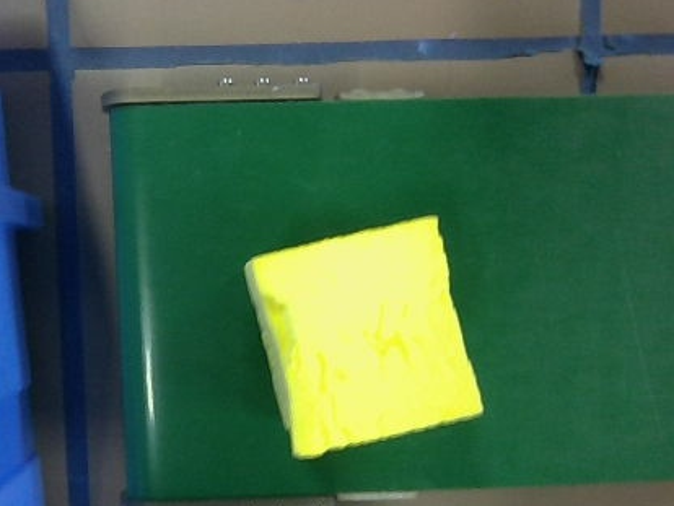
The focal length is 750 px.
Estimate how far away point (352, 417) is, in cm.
26.7
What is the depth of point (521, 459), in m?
0.286
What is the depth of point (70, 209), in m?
0.344
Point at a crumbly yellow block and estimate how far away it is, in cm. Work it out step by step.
Pixel: (358, 319)
Edge pixels: (338, 236), (387, 437)
Span in the image = √((387 - 338)² + (437 - 236)²) = 207 px
Real span ≈ 7.4 cm
Depth = focal length · real span / span in the image = 750 · 7.4 / 207 = 26.8 cm
